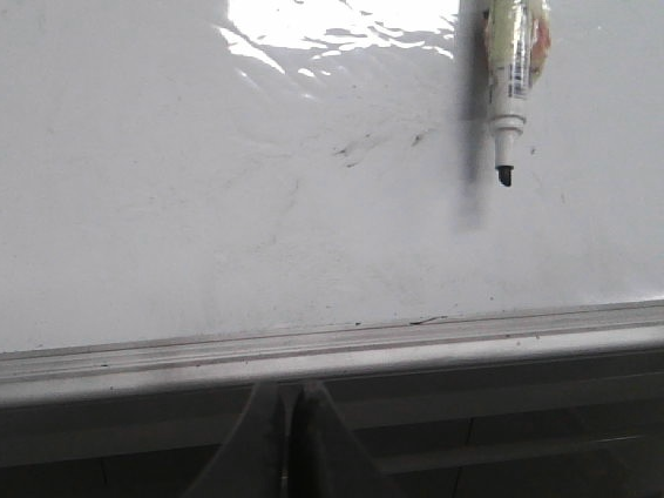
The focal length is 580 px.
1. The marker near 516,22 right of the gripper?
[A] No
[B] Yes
[B]
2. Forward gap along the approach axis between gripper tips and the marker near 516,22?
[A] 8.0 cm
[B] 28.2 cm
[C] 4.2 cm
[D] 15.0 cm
[D]
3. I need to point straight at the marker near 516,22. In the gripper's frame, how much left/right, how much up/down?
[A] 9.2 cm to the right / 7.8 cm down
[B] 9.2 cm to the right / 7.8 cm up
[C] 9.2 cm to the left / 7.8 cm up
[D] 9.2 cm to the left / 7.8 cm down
[B]
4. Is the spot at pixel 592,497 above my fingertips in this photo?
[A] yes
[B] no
[B]
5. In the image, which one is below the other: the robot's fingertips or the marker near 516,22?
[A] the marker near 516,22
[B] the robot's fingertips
[B]
